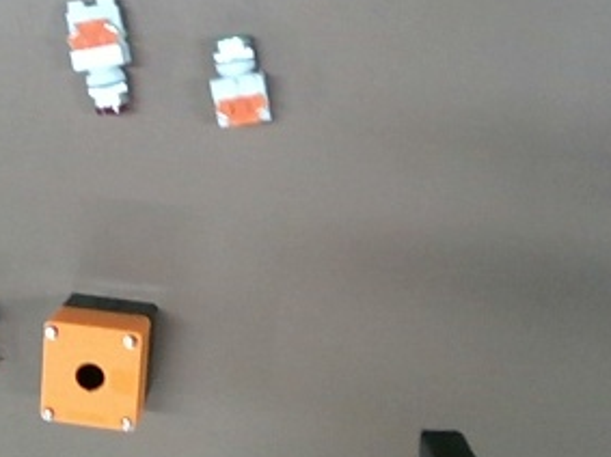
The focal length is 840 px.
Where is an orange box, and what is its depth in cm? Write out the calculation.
Position in the image: (96, 356)
Edge pixels: (44, 355), (147, 368)
Span in pixels = sqrt((147 - 44)^2 + (368 - 355)^2) = 104 px
Actual span: about 7.6 cm
Distance from the camera = focal length * actual span / span in pixels = 840 * 7.6 / 104 = 61.4 cm
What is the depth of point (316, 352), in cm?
64.9
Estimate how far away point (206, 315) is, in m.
0.653
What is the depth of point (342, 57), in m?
0.608
